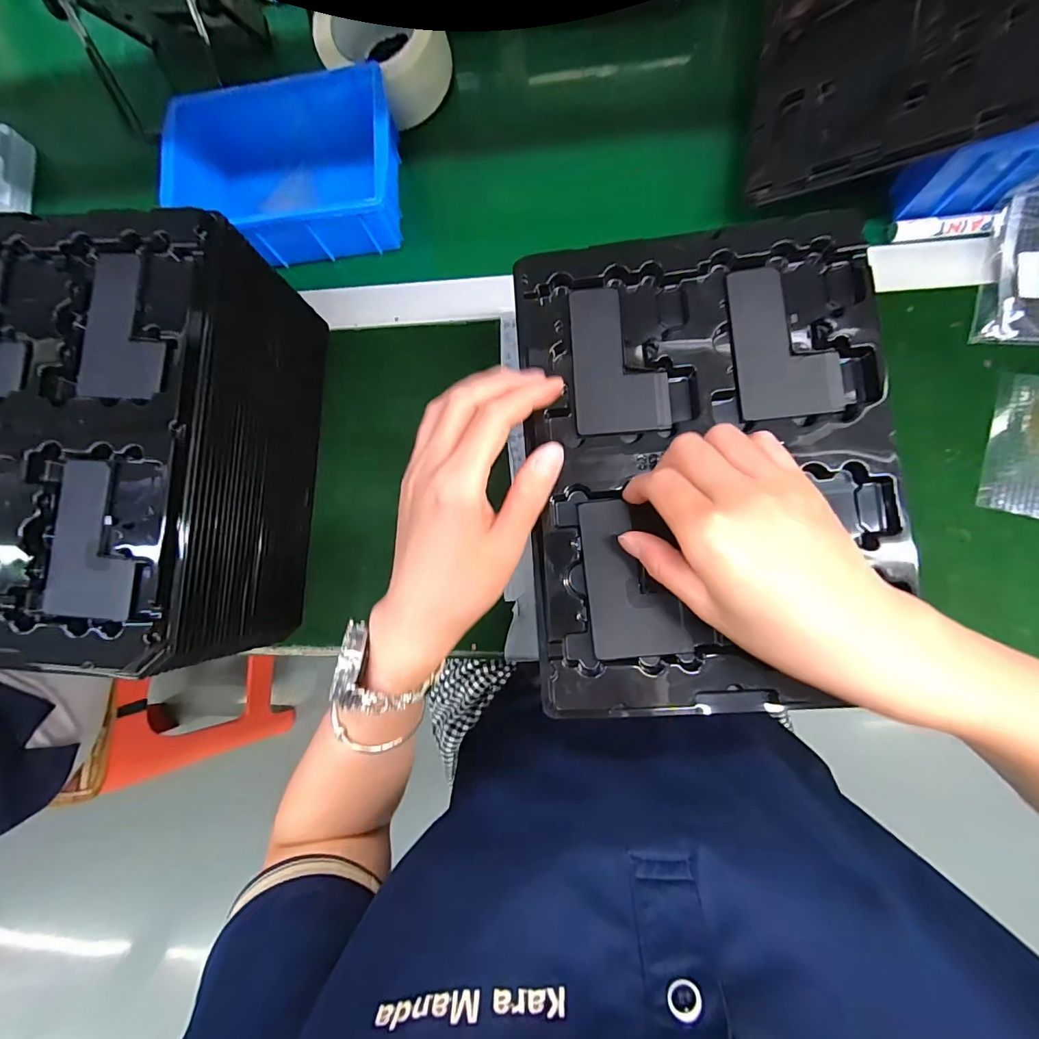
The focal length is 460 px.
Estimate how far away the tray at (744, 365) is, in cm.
27.6
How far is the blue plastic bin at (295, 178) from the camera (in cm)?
41.9
